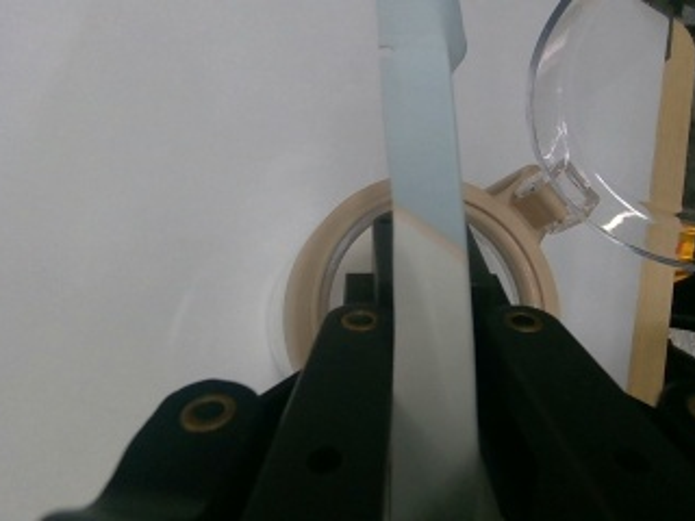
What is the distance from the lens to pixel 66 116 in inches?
8.04

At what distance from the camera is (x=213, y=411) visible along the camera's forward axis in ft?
0.210

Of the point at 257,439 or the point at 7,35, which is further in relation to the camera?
the point at 7,35

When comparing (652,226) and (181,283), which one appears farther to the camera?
(181,283)

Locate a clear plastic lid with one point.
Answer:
[620, 131]

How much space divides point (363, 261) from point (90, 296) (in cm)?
13.0

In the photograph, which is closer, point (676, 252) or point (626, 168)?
point (676, 252)

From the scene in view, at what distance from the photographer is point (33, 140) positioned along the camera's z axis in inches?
7.87

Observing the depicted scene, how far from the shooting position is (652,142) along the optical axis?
27.9cm

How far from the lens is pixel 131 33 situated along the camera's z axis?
0.216 metres

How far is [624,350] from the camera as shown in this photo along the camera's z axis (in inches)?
9.82

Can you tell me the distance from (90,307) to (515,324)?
175mm

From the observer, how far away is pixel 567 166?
0.123 meters

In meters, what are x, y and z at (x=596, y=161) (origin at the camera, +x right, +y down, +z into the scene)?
(0.147, -0.058, 0.267)

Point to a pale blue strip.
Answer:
[424,163]

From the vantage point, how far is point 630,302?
0.256m

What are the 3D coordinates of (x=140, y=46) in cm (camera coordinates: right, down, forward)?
(-9.1, -9.5, 21.6)

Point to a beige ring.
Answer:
(305, 283)

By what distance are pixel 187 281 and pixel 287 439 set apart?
0.527ft

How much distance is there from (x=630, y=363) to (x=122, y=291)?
25.8 centimetres
